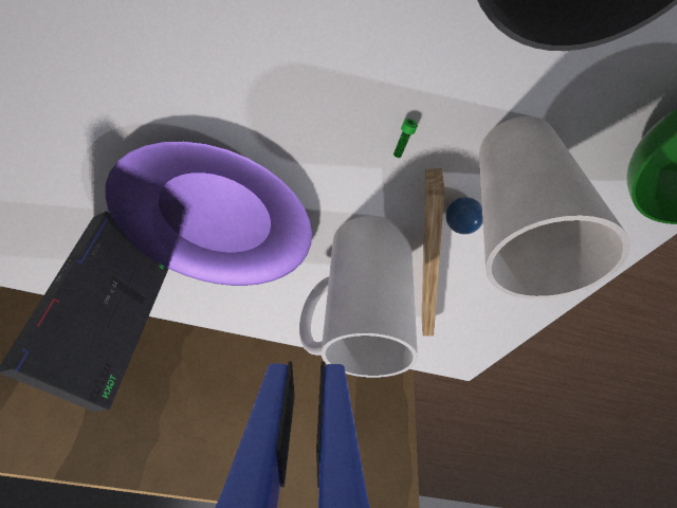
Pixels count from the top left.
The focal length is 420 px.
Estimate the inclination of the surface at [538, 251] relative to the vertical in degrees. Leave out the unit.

6

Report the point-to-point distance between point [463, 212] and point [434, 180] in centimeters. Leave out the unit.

3.2

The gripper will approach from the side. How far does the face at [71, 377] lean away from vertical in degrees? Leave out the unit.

0

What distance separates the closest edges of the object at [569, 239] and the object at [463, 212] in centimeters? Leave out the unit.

1.7

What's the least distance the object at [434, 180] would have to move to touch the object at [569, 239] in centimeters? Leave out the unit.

2.3

